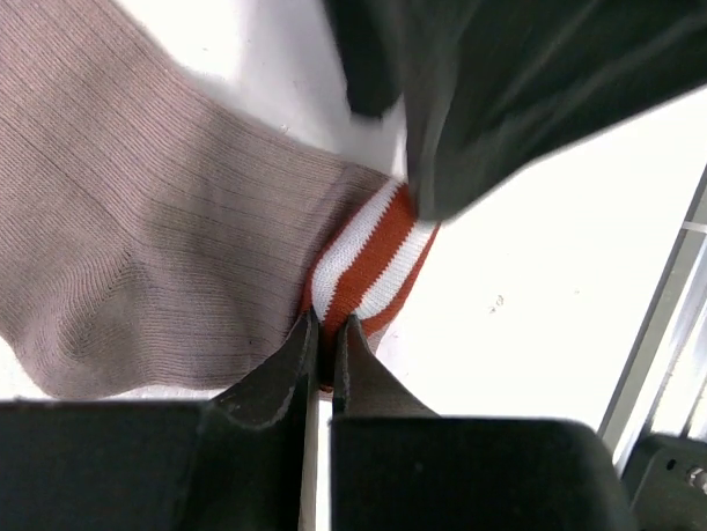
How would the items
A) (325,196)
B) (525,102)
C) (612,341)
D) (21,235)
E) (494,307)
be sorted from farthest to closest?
(612,341) > (494,307) > (325,196) > (21,235) > (525,102)

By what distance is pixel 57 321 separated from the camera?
131mm

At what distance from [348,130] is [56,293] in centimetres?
10.2

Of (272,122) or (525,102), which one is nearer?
(525,102)

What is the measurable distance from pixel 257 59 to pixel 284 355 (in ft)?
0.296

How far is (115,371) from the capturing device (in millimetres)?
137

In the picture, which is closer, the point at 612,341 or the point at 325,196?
the point at 325,196

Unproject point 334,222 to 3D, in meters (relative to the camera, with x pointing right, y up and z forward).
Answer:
(-0.006, 0.014, 0.151)

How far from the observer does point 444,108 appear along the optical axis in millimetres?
78

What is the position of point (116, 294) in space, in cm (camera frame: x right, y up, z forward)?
(-7.0, -0.9, 13.3)

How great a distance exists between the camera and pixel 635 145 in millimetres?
189

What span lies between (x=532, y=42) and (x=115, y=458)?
8.0 centimetres

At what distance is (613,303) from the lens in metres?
0.204

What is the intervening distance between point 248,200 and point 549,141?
88mm

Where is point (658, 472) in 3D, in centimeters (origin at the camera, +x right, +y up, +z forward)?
(15.3, -10.4, 22.4)

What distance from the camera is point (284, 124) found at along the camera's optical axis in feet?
0.469

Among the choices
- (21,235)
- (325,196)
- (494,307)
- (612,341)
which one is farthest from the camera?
(612,341)

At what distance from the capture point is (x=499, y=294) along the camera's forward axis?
0.183 metres

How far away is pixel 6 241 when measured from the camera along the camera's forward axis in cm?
12.0

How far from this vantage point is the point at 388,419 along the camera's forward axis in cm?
3.3

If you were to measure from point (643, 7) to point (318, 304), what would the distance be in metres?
0.102

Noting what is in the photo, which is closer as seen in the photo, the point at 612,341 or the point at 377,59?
the point at 377,59

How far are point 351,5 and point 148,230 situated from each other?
0.274ft
